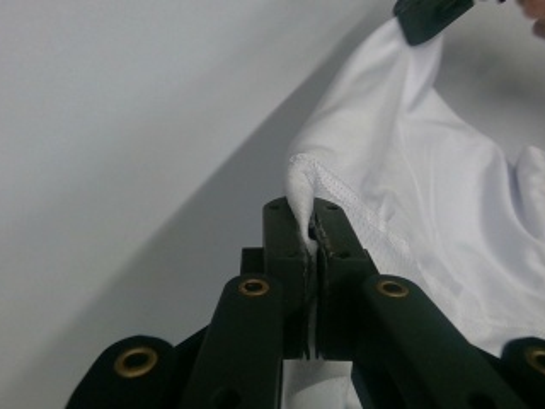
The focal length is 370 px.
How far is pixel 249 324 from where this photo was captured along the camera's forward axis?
0.063 m

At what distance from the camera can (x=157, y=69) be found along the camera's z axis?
233 millimetres

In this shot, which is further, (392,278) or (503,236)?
(503,236)

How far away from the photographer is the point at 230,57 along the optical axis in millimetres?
251

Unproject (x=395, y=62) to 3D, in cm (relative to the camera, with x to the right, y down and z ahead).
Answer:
(6.9, -8.0, 20.8)

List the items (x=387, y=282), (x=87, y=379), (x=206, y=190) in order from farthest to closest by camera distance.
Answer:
(x=206, y=190) > (x=387, y=282) > (x=87, y=379)

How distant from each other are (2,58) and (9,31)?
24mm

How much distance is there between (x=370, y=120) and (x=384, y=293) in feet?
0.415

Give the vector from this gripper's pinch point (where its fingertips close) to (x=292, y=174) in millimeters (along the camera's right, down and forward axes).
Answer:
(-1, -18, 17)

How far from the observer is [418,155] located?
227 mm

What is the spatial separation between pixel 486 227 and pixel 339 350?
180 mm

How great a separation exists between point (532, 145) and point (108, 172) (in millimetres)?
286

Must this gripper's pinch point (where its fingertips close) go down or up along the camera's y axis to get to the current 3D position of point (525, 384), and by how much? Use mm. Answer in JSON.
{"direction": "down", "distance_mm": 19}

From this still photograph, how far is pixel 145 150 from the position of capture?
0.203 metres

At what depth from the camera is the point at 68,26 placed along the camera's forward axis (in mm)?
237

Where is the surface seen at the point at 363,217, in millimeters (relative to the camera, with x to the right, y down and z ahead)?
(41, 6, 169)

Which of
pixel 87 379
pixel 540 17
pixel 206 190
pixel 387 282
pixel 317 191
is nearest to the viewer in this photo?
pixel 87 379

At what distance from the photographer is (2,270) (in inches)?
6.39

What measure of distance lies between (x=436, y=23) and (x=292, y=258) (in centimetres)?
19.3

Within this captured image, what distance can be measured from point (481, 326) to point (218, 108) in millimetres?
190

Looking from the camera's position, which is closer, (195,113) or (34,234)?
(34,234)

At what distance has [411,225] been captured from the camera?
20.2cm

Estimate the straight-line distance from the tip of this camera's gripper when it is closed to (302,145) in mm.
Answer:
53

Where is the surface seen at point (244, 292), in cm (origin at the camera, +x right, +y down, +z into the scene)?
(-0.5, 1.7, 7.2)

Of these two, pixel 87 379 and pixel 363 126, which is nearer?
pixel 87 379

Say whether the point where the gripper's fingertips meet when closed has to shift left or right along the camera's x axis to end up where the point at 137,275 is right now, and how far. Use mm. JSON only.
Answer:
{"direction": "left", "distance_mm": 72}

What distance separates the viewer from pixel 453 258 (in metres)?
0.207
